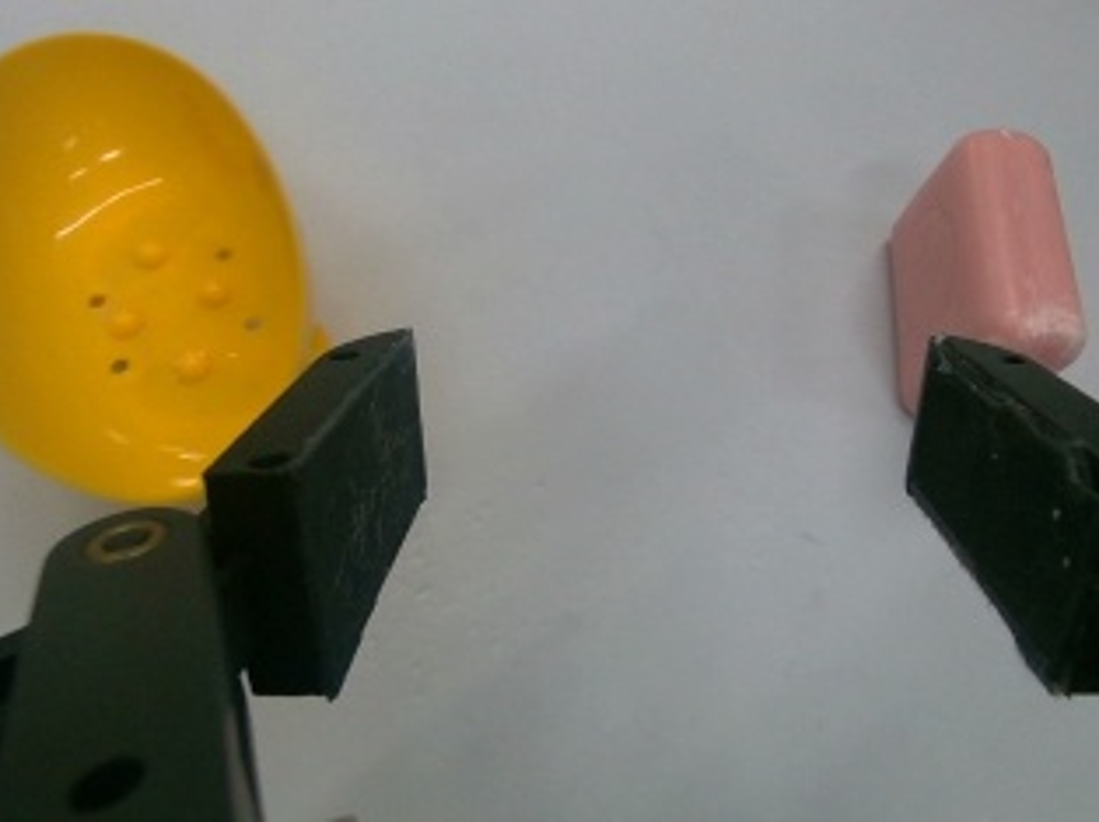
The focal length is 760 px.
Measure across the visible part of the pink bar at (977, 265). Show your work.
Actual span ≈ 5.6 cm
Edge pixels: (889, 283), (1067, 248)
Apparent span = sqrt((1067 - 889)^2 + (283 - 248)^2) = 181 px
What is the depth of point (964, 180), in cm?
21.6
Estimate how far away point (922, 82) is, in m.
0.31
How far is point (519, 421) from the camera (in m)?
0.21
